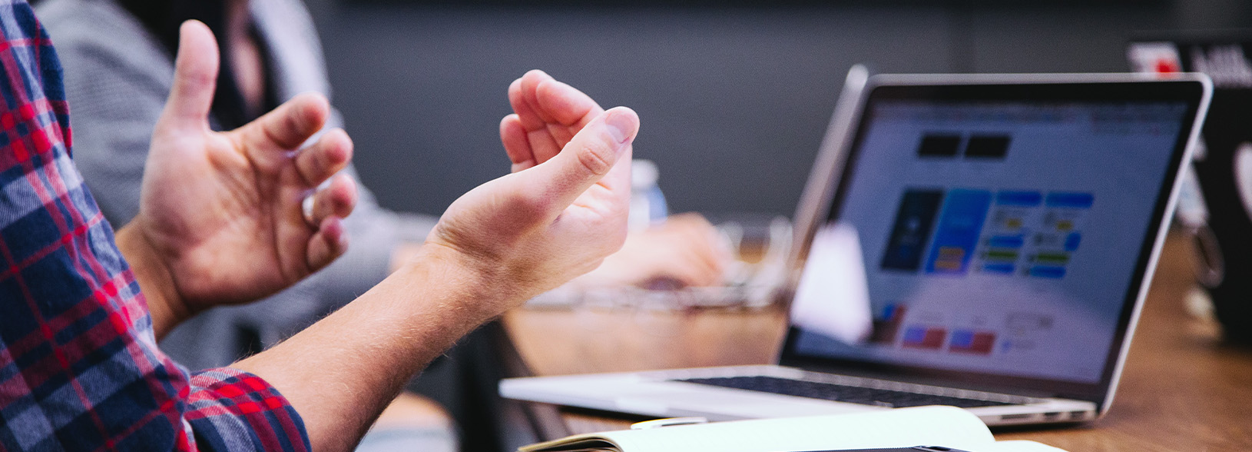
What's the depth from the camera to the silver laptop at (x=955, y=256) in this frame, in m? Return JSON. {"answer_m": 0.804}
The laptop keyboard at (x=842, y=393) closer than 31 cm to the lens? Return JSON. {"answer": false}
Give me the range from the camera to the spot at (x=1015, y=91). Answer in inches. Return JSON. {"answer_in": 32.5}
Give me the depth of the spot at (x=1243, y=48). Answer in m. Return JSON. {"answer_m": 0.838}
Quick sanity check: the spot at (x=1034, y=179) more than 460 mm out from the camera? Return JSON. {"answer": true}
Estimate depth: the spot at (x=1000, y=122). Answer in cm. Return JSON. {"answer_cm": 82.3}
